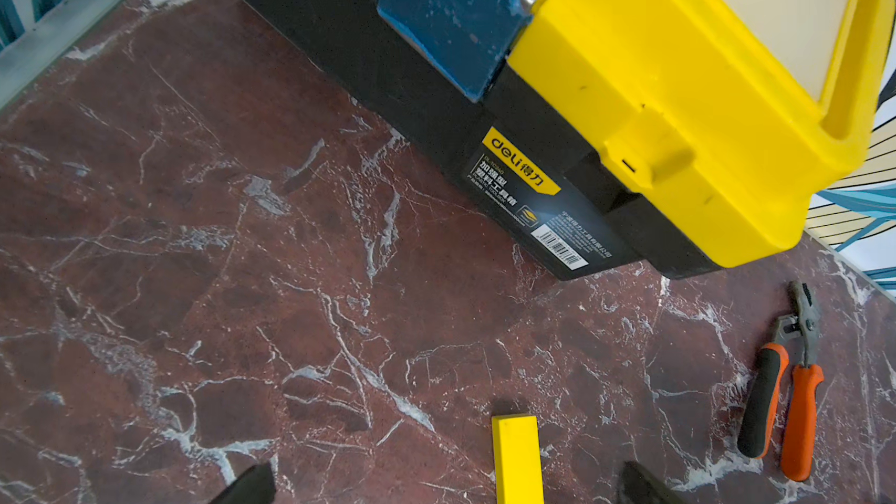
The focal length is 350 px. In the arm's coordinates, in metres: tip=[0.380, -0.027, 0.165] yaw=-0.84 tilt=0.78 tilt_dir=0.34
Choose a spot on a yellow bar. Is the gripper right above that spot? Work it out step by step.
Yellow bar: pixel (516, 429)
Going straight down, the gripper lands at: (364, 417)
Error right in the image ≈ 0.101 m
Error up in the image ≈ -0.010 m
Image right, in the arm's axes = (cos(yaw), sin(yaw)) = (cos(-0.84), sin(-0.84)) = (0.667, -0.745)
Image up, in the arm's axes = (-sin(yaw), cos(yaw)) = (0.745, 0.667)
Move = error right × image right + error up × image up = 0.101 × (0.667, -0.745) + (-0.010) × (0.745, 0.667) = (0.060, -0.082) m
Target = tip + move = (0.380, -0.027) + (0.060, -0.082) = (0.440, -0.109) m
Length of the move = √(0.060² + (-0.082)²) = 0.102 m
Lined up (within 0.02 m)? 0.102 ≥ 0.02, so no
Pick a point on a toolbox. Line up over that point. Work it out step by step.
Toolbox: pixel (642, 107)
Going straight down, the gripper lands at: (364, 417)
Error right in the image ≈ 0.078 m
Error up in the image ≈ 0.120 m
Image right, in the arm's axes = (cos(yaw), sin(yaw)) = (cos(-0.84), sin(-0.84)) = (0.667, -0.745)
Image up, in the arm's axes = (-sin(yaw), cos(yaw)) = (0.745, 0.667)
Move = error right × image right + error up × image up = 0.078 × (0.667, -0.745) + 0.120 × (0.745, 0.667) = (0.141, 0.022) m
Target = tip + move = (0.380, -0.027) + (0.141, 0.022) = (0.521, -0.005) m
Length of the move = √(0.141² + 0.022²) = 0.143 m
Already lined up (within 0.02 m)? 0.143 ≥ 0.02, so no
